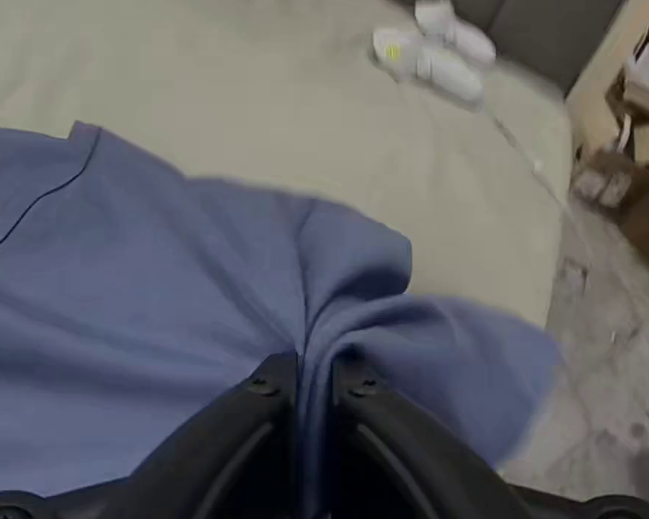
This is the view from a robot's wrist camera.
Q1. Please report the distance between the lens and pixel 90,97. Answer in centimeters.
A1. approximately 25.1 cm

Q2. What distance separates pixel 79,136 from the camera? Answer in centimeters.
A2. approximately 19.1 cm

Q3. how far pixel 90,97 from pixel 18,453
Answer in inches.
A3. approximately 9.2 in

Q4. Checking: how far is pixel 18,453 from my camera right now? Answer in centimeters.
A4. approximately 11.8 cm

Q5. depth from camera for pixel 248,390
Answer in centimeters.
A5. approximately 9.6 cm

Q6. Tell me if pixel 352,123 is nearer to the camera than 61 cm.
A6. yes

